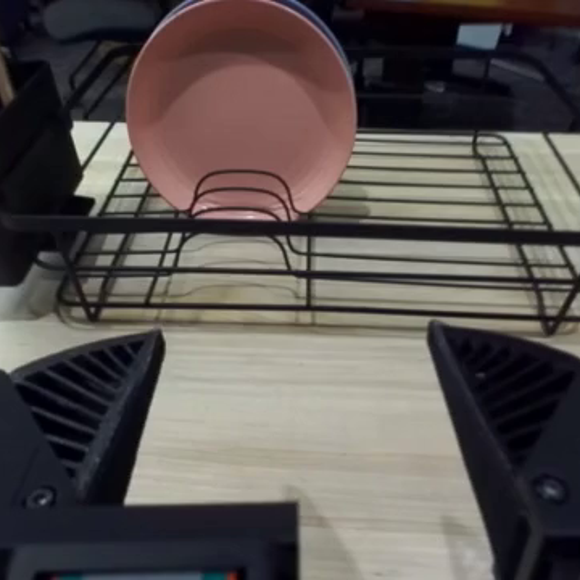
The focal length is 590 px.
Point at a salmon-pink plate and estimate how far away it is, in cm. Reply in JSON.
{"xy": [240, 87], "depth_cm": 45.4}
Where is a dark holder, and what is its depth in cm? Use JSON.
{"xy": [15, 174], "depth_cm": 38.5}
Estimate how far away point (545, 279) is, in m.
0.44
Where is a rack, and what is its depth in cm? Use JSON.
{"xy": [440, 239], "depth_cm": 33.1}
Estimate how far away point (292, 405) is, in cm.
35.8
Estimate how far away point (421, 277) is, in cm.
44.7
